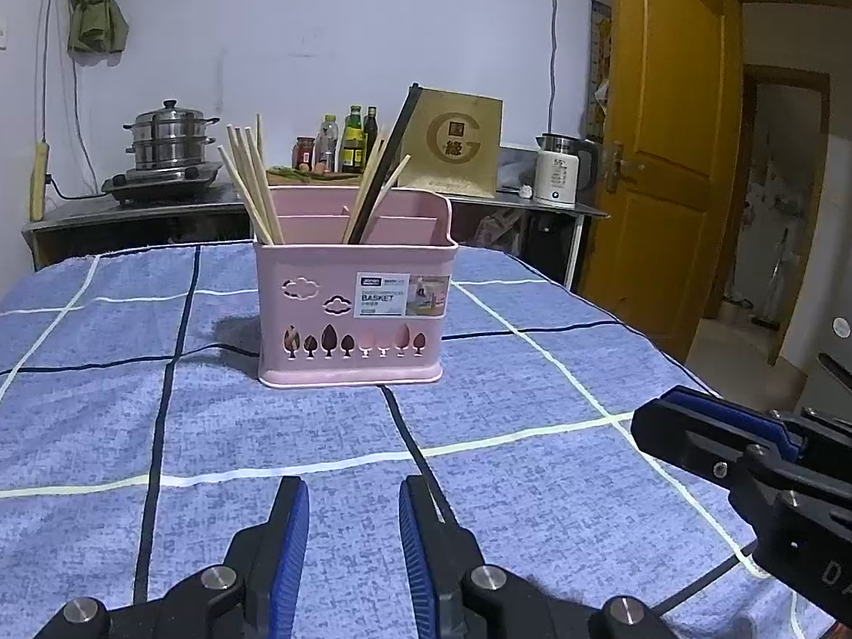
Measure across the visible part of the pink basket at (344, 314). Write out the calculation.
Real size ≈ 13.8 cm
Edges: (258, 287), (449, 282)
Apparent size = √((449 − 258)² + (287 − 282)²) = 191 px
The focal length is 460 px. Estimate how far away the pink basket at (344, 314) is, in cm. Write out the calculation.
Distance = focal length × real size ÷ apparent size = 460 × 13.8 ÷ 191 = 33.2 cm
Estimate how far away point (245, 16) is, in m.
1.26
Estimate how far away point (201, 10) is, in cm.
121.8
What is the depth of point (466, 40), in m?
1.39
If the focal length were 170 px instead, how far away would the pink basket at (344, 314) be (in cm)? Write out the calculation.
Distance = focal length × real size ÷ apparent size = 170 × 13.8 ÷ 191 = 12.3 cm
